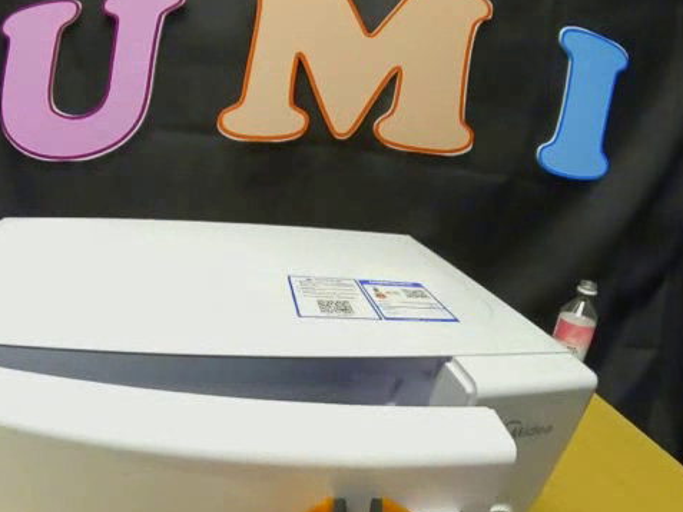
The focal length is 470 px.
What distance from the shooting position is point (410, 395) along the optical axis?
0.192 metres

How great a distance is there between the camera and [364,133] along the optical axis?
0.576m

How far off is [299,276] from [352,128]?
1.208 feet

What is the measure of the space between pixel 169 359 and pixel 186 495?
0.061 metres

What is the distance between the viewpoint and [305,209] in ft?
1.956

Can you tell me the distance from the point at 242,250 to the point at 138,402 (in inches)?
7.28

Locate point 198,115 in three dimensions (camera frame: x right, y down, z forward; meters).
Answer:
(-0.183, -0.209, 0.542)

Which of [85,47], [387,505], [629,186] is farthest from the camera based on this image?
[629,186]

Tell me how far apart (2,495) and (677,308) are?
0.994 m

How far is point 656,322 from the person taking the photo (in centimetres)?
73.8

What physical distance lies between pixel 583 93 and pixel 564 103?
43 mm

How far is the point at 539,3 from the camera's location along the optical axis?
542mm

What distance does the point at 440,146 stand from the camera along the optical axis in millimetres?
592

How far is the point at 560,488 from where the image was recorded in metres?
0.377

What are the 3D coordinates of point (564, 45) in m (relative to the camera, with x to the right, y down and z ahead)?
(0.327, -0.375, 0.563)

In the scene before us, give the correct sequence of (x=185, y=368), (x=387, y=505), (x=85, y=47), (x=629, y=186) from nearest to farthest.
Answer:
(x=387, y=505), (x=185, y=368), (x=85, y=47), (x=629, y=186)

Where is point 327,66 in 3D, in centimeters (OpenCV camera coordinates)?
(-2.0, -27.7, 53.9)

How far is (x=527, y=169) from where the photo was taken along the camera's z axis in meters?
0.619

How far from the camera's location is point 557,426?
0.604 ft

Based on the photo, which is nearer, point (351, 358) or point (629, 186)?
point (351, 358)

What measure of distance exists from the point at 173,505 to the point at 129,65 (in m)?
0.595

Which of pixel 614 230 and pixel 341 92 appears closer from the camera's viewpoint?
pixel 341 92

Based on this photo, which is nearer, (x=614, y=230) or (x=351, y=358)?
(x=351, y=358)
